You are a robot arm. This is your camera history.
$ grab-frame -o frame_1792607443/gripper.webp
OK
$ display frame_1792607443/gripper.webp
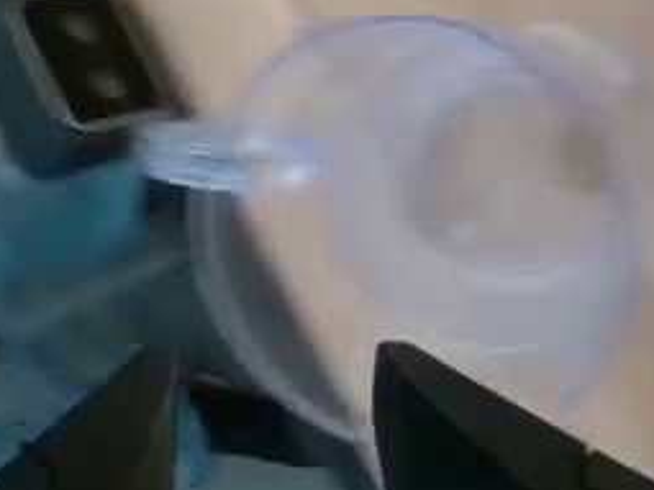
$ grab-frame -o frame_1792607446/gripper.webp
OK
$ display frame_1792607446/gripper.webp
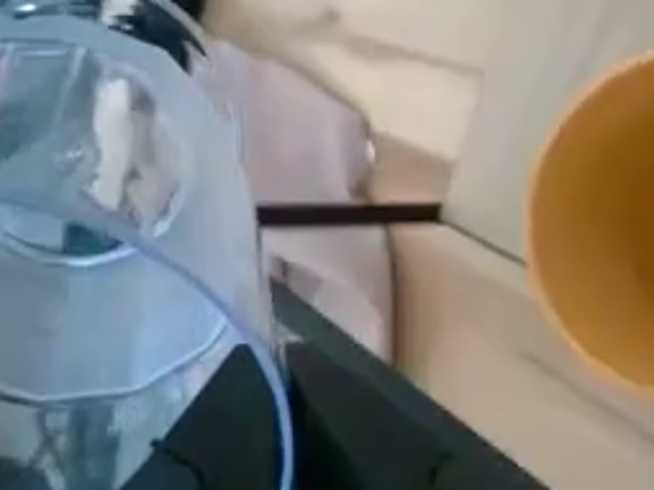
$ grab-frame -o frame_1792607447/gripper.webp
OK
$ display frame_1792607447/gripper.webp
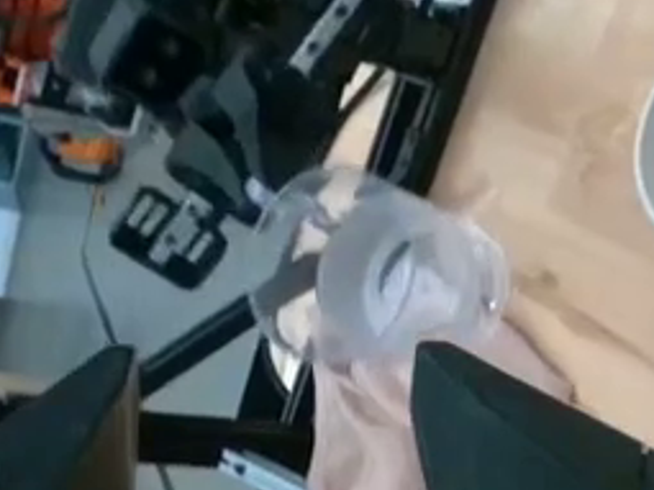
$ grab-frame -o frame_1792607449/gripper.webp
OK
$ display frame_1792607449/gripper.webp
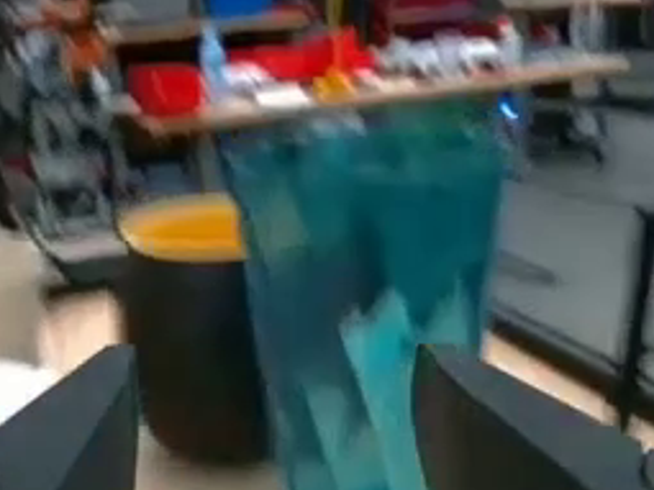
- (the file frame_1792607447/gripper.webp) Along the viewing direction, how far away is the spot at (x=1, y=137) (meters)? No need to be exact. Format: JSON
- {"value_m": 4.89}
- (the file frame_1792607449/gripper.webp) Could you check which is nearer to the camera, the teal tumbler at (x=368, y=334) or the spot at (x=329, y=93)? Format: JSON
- {"value": "teal tumbler at (x=368, y=334)"}
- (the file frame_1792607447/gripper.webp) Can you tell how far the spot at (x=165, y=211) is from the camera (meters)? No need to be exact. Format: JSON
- {"value_m": 0.41}
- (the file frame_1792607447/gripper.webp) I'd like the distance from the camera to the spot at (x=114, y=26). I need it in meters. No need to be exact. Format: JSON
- {"value_m": 0.40}
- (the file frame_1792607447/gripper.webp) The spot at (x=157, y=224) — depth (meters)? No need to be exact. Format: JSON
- {"value_m": 0.42}
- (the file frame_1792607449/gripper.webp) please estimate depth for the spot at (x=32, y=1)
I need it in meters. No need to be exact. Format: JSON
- {"value_m": 2.14}
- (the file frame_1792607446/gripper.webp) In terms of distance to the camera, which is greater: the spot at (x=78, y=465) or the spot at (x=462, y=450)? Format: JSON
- {"value": "spot at (x=78, y=465)"}
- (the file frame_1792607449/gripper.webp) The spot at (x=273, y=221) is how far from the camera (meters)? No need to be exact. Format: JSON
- {"value_m": 0.25}
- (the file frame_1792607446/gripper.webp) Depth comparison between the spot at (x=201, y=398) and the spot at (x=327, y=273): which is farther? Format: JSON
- {"value": "spot at (x=327, y=273)"}
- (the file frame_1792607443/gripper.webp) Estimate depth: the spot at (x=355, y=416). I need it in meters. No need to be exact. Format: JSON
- {"value_m": 0.25}
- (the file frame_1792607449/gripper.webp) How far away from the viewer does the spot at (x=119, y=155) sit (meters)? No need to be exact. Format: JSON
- {"value_m": 2.42}
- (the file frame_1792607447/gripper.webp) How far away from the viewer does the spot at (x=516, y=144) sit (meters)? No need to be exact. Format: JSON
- {"value_m": 0.61}
